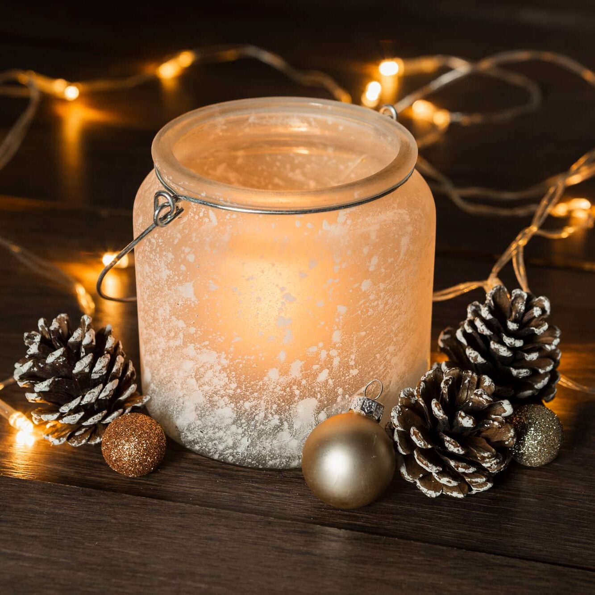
dist the matte gold ornament ball at (348,460) to the pine cone at (76,380):
12 cm.
the pine cone at (76,380) z distance from camera:
52 cm.
breadth of the matte gold ornament ball at (348,460):
3 cm.
the pine cone at (76,380)_width:
5 cm.
